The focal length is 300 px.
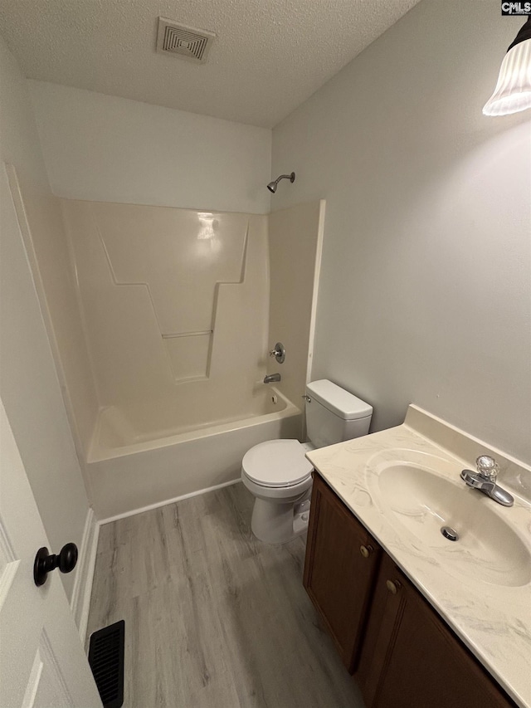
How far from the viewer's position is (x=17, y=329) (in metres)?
1.06

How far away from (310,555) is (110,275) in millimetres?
2001

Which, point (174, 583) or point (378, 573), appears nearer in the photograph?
point (378, 573)

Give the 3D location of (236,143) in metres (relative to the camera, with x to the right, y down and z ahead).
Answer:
(-0.20, -1.50, 2.11)

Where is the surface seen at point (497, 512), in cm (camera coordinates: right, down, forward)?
(67, 46, 86)

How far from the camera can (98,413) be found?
2.08 meters

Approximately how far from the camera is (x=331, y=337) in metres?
1.76

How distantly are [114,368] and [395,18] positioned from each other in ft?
7.67

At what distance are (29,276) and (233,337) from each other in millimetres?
1428

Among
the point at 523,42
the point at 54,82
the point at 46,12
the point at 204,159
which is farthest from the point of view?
the point at 204,159

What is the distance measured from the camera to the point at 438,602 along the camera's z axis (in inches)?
25.3

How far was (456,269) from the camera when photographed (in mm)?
1051

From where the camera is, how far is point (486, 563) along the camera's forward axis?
798 millimetres

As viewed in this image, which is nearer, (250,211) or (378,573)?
(378,573)

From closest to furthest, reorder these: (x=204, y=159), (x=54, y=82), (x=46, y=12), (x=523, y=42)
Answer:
(x=523, y=42), (x=46, y=12), (x=54, y=82), (x=204, y=159)

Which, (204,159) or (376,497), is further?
(204,159)

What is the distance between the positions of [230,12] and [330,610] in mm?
2258

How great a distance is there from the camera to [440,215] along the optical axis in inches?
42.8

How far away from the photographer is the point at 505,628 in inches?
23.6

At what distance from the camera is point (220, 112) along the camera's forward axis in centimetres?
192

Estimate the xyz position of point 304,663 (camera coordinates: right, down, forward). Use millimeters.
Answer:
(151, 1207, 1156)

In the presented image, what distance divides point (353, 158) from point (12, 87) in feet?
5.20

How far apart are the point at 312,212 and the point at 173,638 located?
7.20ft
